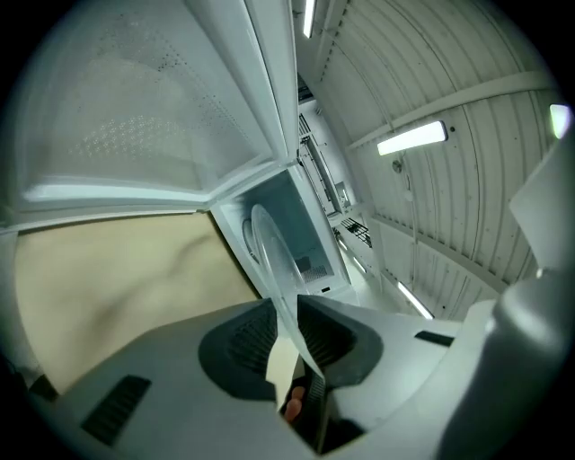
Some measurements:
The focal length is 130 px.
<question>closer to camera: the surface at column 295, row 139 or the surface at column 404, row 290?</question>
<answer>the surface at column 295, row 139</answer>
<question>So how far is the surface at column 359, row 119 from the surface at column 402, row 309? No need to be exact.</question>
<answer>18 feet</answer>
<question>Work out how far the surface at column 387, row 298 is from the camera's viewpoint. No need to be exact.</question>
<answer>13 feet</answer>
